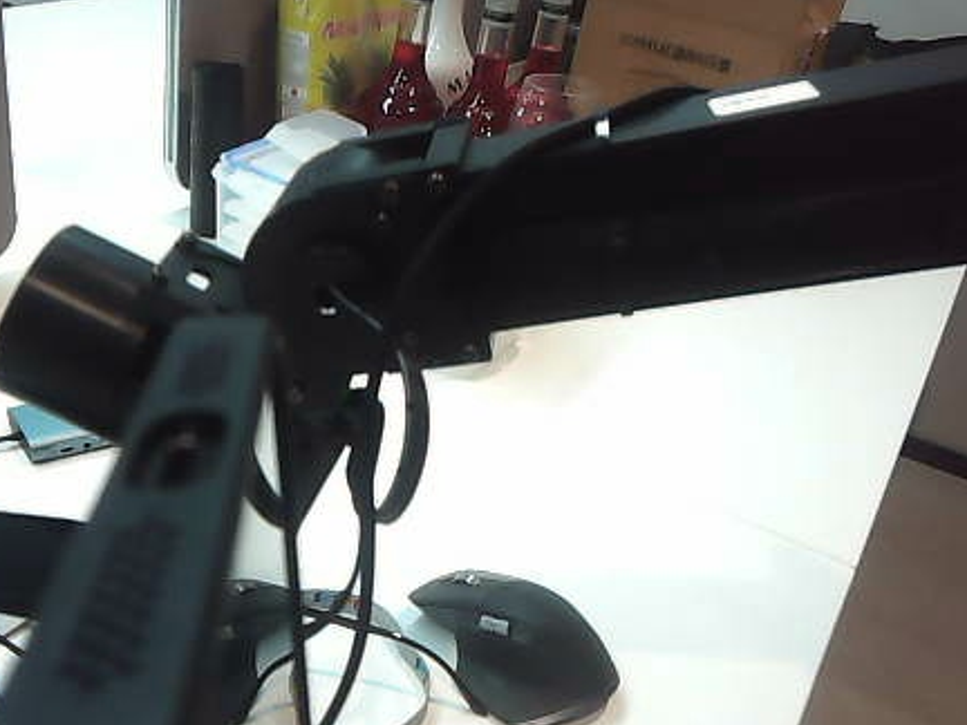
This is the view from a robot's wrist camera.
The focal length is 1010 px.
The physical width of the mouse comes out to 10 cm.
